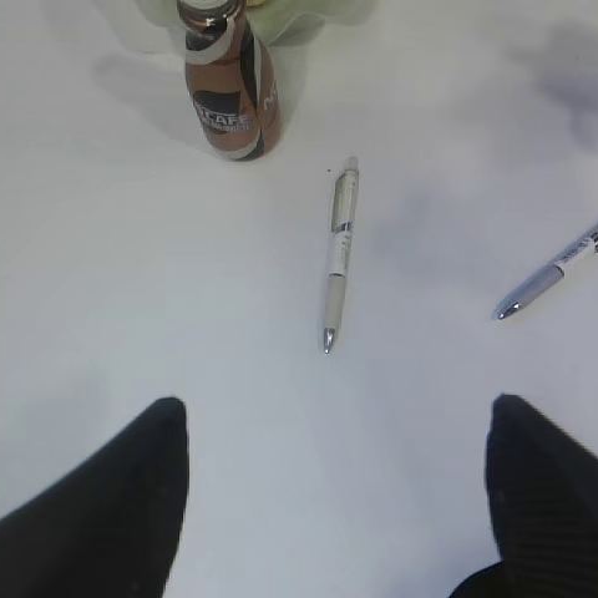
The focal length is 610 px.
Q1. left shift needed to align gripper with the coffee bottle at (229, 86)?
A1. yes

Q2. Is the pen at (340, 246) less than 60 cm away from the gripper tips or not?
A2. yes

Q3. What is the distance between the camera and the coffee bottle at (229, 86)?
A3. 37.5 cm

Q4. Give the vertical distance between the gripper's pointing direction and the coffee bottle at (229, 86) in the hand-mounted camera view.
A4. 4.8 cm up

